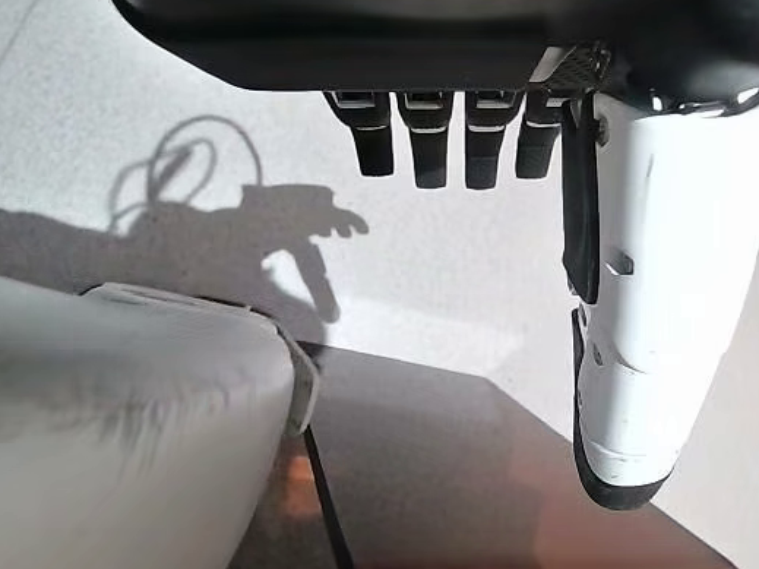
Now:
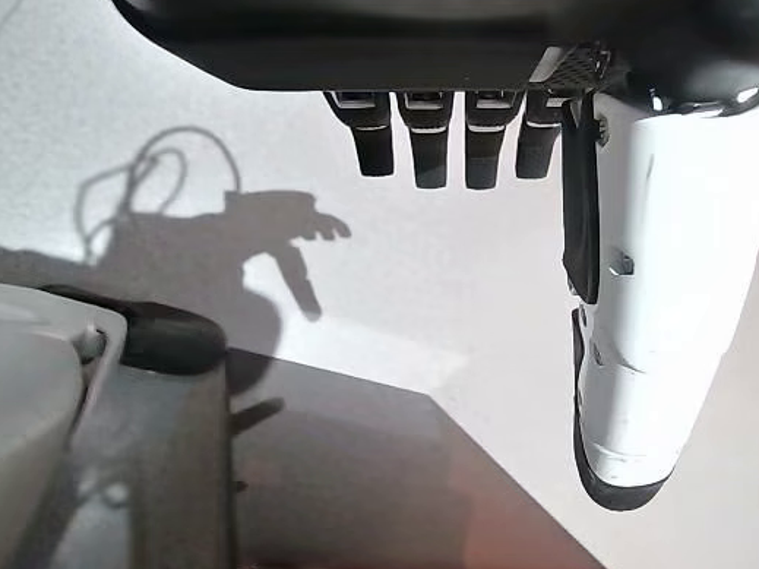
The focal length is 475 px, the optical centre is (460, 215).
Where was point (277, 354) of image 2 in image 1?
[328, 342]
